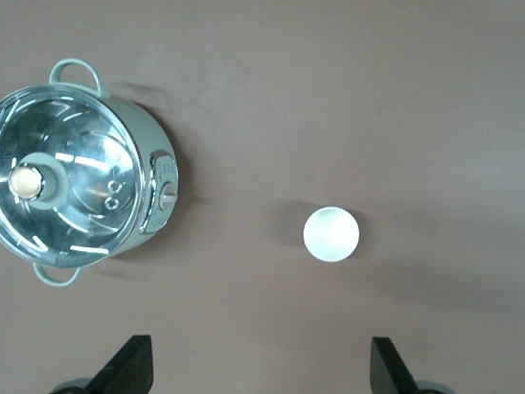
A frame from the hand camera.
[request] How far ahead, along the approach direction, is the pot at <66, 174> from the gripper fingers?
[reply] 30.3 cm
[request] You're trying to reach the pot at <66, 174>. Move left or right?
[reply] Left
